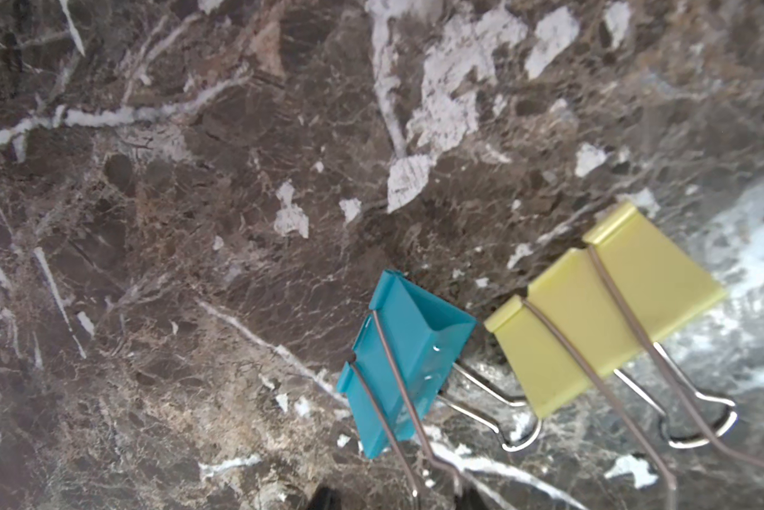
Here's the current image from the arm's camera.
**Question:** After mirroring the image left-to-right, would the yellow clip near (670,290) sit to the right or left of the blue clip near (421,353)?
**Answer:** Left

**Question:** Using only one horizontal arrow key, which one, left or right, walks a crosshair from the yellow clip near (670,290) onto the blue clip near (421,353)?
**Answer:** Left

